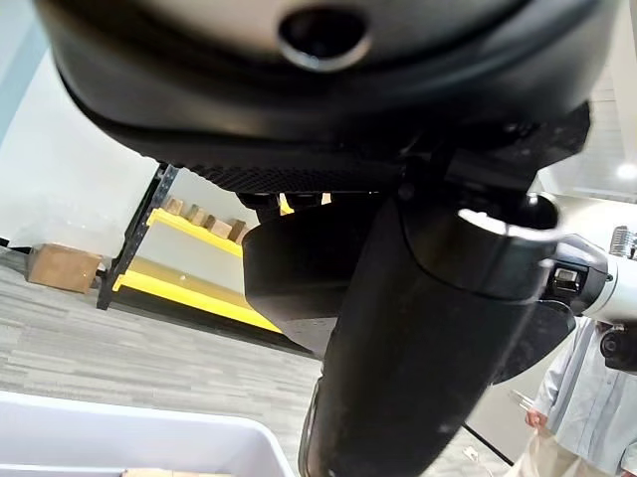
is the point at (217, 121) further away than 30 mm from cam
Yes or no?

Yes

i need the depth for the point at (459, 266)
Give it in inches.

2.7 in

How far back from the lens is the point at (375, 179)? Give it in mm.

75 mm

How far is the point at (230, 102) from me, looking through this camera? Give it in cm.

5.3 cm

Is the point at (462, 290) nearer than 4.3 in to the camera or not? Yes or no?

Yes

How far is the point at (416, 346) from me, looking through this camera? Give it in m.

0.077 m

